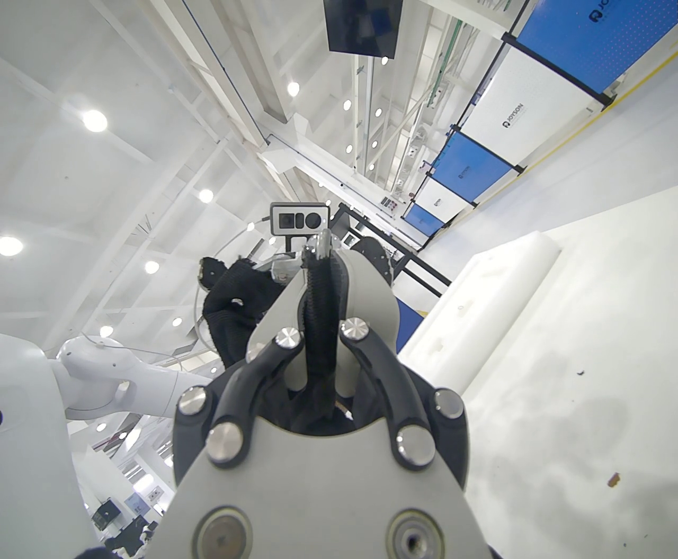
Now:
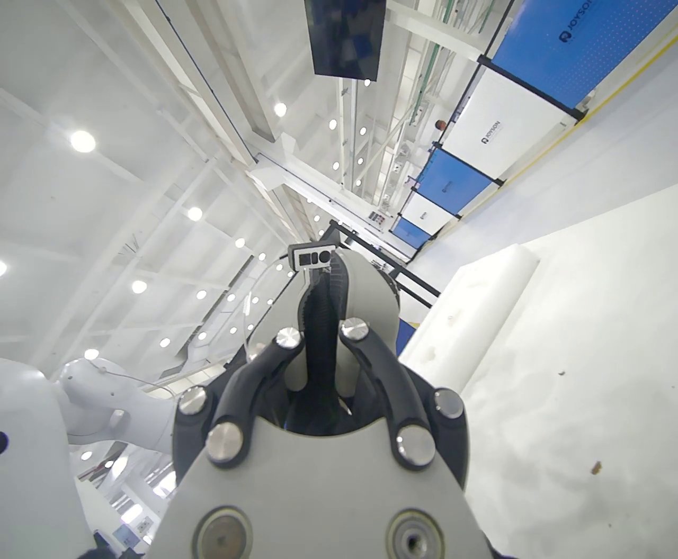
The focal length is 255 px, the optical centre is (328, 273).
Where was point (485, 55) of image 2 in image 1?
[510, 33]
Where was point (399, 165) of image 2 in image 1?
[415, 149]
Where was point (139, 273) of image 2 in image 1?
[151, 254]
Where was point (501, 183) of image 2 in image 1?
[521, 170]
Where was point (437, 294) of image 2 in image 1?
[448, 283]
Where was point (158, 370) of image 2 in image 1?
[170, 348]
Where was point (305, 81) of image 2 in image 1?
[319, 59]
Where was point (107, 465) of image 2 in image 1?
[121, 436]
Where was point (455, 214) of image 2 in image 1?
[471, 201]
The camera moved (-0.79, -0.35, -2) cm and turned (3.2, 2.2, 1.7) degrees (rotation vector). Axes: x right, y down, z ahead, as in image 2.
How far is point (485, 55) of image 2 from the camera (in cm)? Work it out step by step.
Same point in image 1: (510, 33)
Lens distortion: too large to triangulate
Depth ≈ 232.3 cm
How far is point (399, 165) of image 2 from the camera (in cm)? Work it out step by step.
Same point in image 1: (415, 149)
Lens distortion: small
Without the rotation = (415, 149) rotated by (-3.2, -2.2, -1.7) degrees = (399, 165)
Parallax in x = 399 − 399 = 0 px, too small to triangulate
Depth ≈ 541.0 cm
